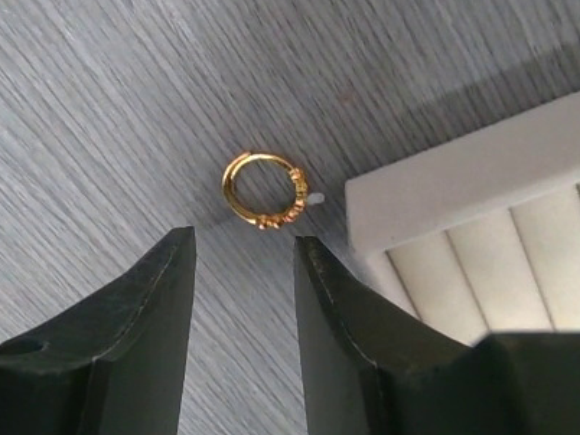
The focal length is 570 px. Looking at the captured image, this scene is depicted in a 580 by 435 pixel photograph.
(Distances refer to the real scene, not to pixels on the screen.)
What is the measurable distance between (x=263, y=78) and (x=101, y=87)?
40 mm

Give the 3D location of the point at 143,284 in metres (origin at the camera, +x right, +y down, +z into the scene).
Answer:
(-0.027, 0.012, 0.104)

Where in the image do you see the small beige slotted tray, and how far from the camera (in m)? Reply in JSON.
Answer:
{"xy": [540, 173], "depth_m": 0.111}

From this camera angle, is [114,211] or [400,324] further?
[114,211]

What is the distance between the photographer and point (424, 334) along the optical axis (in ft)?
0.275

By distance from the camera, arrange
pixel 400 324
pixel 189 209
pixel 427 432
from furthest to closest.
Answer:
pixel 189 209
pixel 400 324
pixel 427 432

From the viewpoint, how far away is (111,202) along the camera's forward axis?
153mm

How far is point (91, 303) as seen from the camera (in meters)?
0.094

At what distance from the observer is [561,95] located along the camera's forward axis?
0.428 feet

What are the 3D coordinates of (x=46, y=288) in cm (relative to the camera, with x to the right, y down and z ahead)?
(-7.5, 2.2, 17.2)

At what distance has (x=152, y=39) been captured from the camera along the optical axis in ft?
0.419

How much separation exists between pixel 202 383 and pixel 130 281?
0.313 ft

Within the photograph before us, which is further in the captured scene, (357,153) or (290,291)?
(290,291)

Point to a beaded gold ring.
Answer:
(264, 189)

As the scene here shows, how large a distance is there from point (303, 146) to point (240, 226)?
30mm

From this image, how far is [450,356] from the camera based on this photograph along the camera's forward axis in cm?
7.5

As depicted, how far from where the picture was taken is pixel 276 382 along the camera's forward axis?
0.188 metres

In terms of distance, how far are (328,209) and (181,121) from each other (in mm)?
45

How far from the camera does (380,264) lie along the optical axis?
12.9 centimetres
